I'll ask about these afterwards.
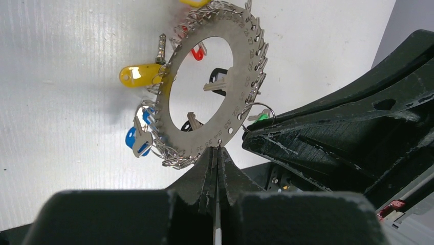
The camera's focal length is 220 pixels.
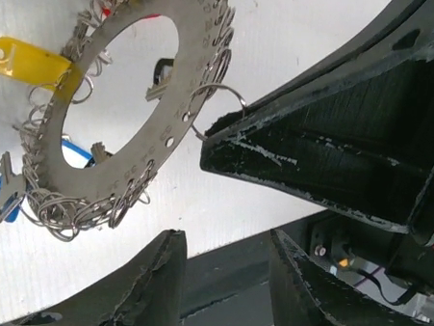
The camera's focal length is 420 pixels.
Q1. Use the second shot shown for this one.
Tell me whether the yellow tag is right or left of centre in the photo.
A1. left

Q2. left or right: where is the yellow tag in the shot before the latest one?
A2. left

